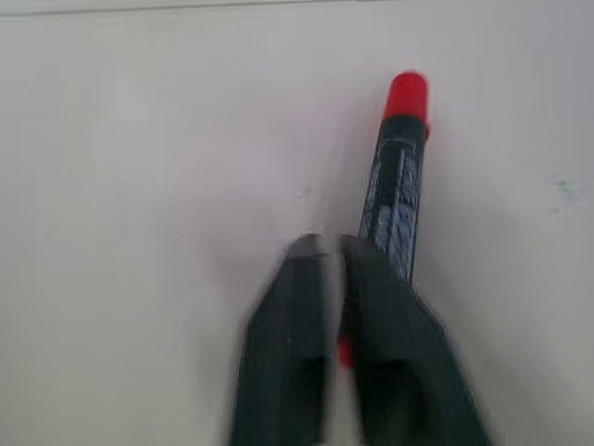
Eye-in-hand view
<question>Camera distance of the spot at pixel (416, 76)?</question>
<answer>About 5.3 inches.</answer>
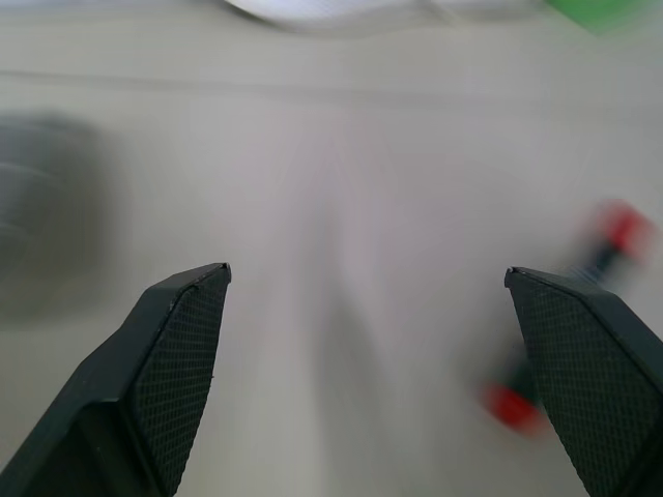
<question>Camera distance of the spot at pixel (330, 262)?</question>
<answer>About 7.1 inches.</answer>
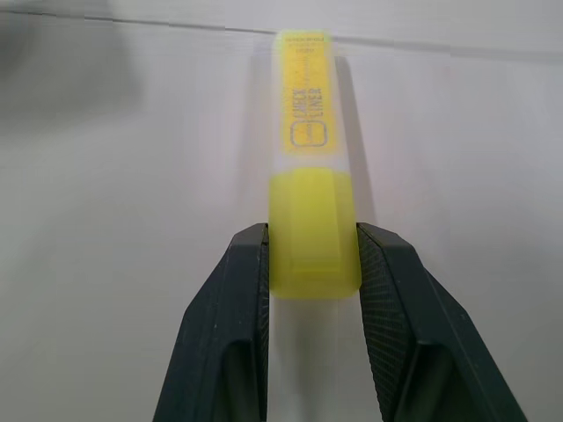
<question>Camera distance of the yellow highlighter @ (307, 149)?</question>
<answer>About 4.0 inches.</answer>
